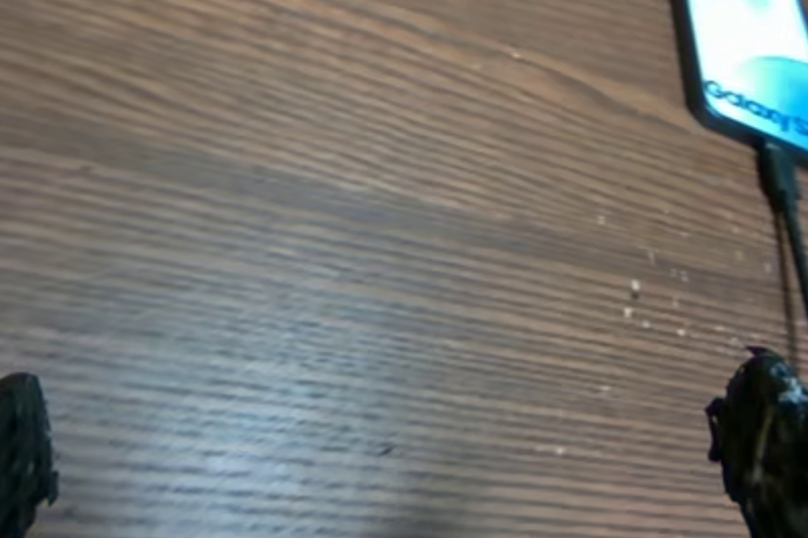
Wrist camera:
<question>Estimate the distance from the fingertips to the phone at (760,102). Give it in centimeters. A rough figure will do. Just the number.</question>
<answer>24</answer>
